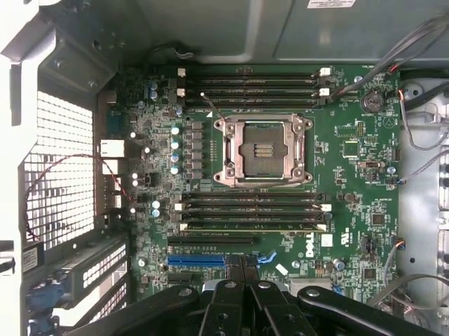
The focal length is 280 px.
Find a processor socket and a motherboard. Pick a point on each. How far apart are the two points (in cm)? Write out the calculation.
Processor socket: at (264, 147), depth ≈ 29.1 cm
Motherboard: at (245, 164), depth ≈ 29.2 cm
Offset in the image plane ≈ 2.7 cm
Depth offset = 29.2 − 29.1 = 0.1 cm
Straight-line distance = √(offset in the image plane² + depth offset²) = √(2.7² + 0.1²) = 2.7 cm
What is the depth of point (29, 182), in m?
0.174
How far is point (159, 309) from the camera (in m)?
0.090
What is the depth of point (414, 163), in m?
0.299
